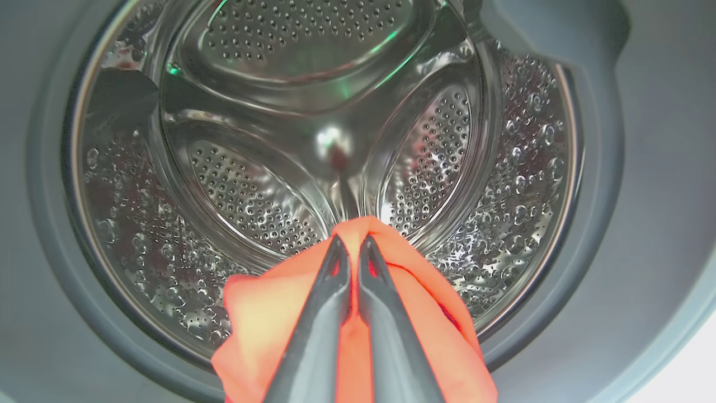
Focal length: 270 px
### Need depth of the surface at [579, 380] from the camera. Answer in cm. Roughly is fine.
~13 cm

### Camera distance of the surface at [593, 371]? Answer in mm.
~129 mm

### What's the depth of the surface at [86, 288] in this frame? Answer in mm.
~153 mm

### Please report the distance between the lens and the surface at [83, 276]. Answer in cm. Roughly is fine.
~15 cm

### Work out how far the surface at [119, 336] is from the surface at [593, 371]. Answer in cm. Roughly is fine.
~26 cm

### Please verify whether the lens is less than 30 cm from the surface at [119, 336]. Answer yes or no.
yes

